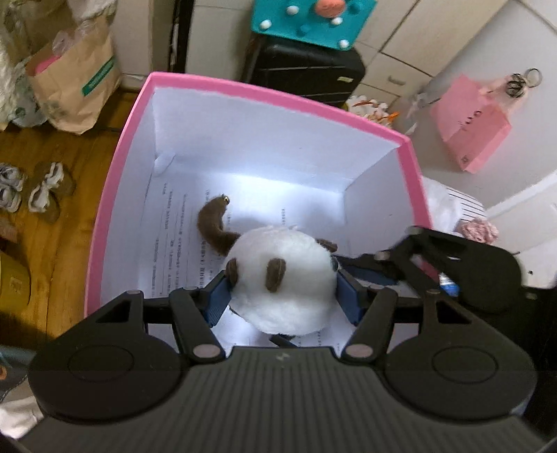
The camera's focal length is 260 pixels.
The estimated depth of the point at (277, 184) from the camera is 10.0 in.
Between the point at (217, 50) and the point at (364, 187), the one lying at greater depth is the point at (217, 50).
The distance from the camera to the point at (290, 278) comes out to 5.3 in.
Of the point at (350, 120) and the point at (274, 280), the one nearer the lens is the point at (274, 280).
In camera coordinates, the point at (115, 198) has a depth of 4.3 in.
